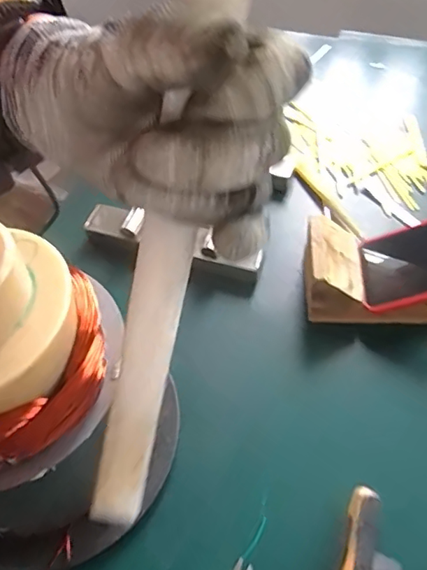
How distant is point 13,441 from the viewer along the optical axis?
1.022 feet

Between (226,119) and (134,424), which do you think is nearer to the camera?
(226,119)

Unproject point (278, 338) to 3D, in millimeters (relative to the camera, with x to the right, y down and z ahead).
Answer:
(65, 46, 529)

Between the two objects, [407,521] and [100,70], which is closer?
[100,70]

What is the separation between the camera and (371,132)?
2.161ft

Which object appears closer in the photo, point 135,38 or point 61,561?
point 135,38

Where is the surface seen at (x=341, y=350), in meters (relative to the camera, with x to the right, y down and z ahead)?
(0.122, 0.055, 0.511)

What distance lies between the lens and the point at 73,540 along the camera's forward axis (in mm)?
419

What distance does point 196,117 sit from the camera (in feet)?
0.495

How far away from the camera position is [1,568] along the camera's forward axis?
16.40 inches

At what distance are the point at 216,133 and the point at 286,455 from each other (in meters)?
0.385

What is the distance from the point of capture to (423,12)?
1407mm

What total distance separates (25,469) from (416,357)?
34.4 cm

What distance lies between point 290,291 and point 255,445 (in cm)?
14.9

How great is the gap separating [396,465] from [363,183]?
1.021 ft

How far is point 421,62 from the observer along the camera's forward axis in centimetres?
75.2

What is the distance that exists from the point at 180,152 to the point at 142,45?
0.033 m

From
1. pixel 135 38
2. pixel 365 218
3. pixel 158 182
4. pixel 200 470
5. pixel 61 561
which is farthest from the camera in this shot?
pixel 365 218

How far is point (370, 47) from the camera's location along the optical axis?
2.597 feet

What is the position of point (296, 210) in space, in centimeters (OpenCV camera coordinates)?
(9.8, -9.3, 60.2)

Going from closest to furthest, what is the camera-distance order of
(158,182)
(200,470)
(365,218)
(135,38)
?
(135,38)
(158,182)
(200,470)
(365,218)

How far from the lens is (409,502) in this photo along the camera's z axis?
44.4 centimetres

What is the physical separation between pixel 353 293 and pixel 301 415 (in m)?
0.119
